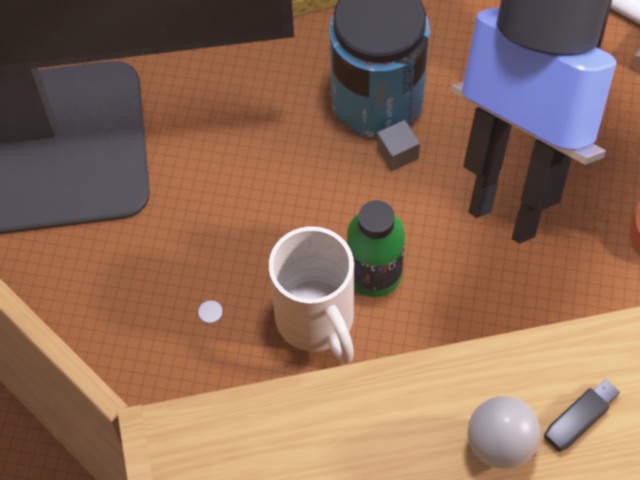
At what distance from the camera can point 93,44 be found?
1.207 m

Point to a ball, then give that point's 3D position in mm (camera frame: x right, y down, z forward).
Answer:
(503, 432), at (106, 111, 833)

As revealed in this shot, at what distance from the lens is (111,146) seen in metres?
1.341

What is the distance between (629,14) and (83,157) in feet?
1.764

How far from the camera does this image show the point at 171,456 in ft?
2.868

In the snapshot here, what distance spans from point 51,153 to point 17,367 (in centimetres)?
31.9

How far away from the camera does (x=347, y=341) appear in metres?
1.173

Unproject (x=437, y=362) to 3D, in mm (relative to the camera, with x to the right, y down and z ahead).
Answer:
(73, 76, 898)

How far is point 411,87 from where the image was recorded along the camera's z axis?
1.287 meters

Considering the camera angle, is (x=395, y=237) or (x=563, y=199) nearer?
(x=395, y=237)

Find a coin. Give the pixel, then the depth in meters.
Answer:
(210, 311), 1.272 meters

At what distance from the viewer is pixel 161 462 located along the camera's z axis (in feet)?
2.863

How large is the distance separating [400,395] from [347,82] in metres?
0.457

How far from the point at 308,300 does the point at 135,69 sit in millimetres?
353

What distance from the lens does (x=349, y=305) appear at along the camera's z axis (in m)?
1.215

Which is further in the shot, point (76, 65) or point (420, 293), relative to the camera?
point (76, 65)

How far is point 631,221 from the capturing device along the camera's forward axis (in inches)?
51.39

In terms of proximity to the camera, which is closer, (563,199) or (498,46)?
(498,46)

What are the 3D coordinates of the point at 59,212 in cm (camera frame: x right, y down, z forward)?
(-23.6, -2.5, 131.0)
